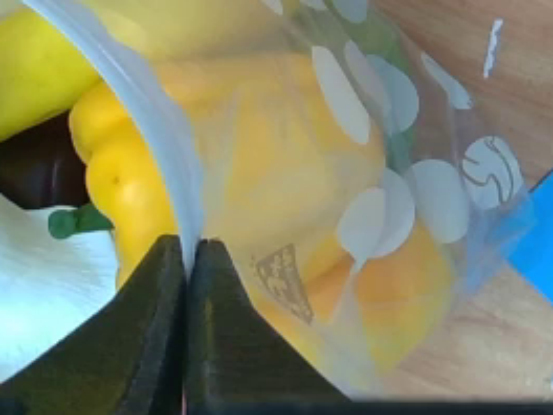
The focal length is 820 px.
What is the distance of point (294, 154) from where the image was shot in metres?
0.205

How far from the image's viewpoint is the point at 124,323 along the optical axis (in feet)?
0.334

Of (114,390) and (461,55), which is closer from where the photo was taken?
(114,390)

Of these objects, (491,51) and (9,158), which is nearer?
(9,158)

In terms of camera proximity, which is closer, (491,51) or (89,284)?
(89,284)

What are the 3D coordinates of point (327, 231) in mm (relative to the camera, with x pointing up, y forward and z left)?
(-6, 221, -14)

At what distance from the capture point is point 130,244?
0.669 feet

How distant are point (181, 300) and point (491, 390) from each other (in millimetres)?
280

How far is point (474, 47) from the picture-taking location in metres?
0.358

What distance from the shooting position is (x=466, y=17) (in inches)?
14.10

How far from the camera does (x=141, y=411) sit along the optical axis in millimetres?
76

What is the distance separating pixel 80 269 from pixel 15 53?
6.6cm

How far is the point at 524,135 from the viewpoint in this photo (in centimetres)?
35.7

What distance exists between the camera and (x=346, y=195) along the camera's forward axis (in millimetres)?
228

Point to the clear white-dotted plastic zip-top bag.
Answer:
(401,183)

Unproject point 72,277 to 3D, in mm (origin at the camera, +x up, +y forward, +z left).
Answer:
(-21, 241, 61)

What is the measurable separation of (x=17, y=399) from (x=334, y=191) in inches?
5.97

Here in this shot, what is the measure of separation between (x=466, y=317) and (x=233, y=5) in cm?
20.2
